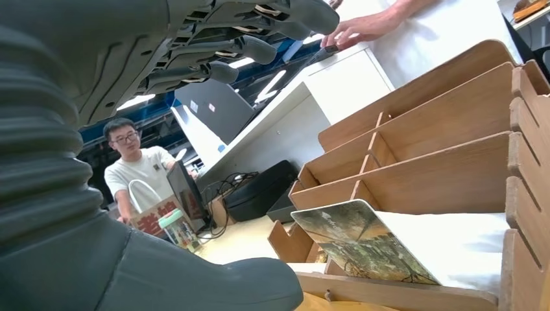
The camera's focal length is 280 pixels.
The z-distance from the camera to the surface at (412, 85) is 21 centimetres.
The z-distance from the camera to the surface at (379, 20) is 54 centimetres.
